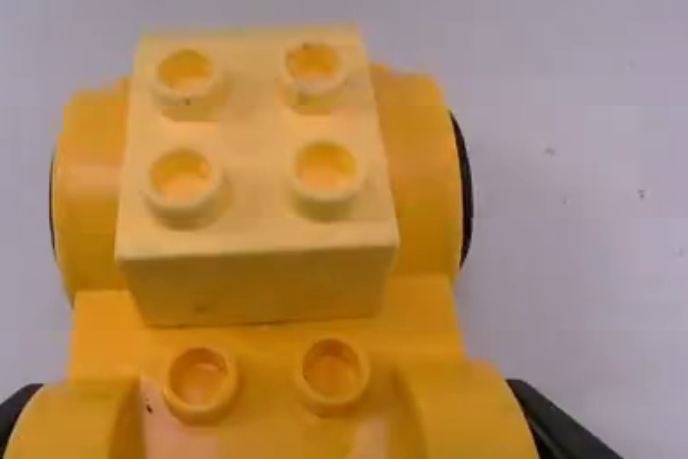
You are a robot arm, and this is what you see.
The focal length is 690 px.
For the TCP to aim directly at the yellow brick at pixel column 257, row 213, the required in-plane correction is 3 mm left and 34 mm up.
